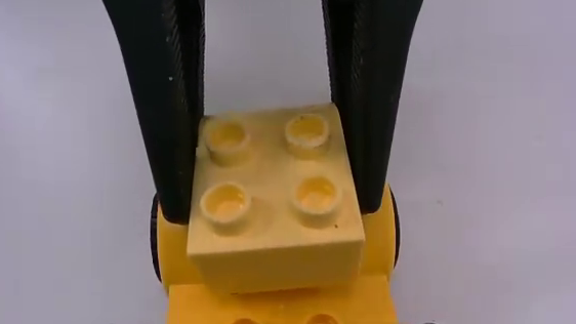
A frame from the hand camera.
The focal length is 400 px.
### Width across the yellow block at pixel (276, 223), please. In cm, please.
Around 3.3 cm across.

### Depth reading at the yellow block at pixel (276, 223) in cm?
It's about 7.8 cm away.

